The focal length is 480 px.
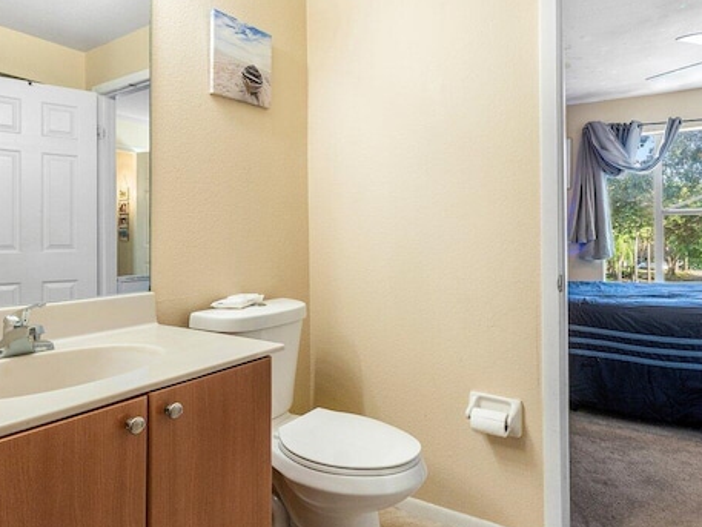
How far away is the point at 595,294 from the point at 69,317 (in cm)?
311

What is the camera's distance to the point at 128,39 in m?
1.49

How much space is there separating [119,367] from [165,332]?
19 centimetres

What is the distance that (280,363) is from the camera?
1.68 m

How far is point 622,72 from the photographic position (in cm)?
375

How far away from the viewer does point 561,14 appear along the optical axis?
5.24 ft

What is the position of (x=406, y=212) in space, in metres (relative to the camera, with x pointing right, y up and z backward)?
(0.22, 0.21, -1.92)

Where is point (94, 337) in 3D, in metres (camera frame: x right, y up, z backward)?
(-0.73, -0.21, -1.39)

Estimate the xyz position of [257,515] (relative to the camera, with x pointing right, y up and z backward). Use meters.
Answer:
(-0.22, -0.59, -1.14)

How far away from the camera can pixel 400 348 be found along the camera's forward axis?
77.5 inches

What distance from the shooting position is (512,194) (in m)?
1.69

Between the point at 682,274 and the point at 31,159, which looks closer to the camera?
the point at 31,159

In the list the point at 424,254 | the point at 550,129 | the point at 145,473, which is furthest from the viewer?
the point at 424,254

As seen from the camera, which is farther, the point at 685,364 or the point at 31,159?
the point at 685,364

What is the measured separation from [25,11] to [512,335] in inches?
70.1

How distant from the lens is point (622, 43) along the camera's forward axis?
3184mm

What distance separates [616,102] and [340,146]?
3721 millimetres

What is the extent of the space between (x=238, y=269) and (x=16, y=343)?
0.80 meters

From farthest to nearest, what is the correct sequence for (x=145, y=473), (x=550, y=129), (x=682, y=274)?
(x=682, y=274)
(x=550, y=129)
(x=145, y=473)

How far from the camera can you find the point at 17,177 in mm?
1270

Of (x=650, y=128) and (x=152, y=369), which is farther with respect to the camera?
(x=650, y=128)

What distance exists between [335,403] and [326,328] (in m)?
0.33

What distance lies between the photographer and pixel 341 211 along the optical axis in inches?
82.3
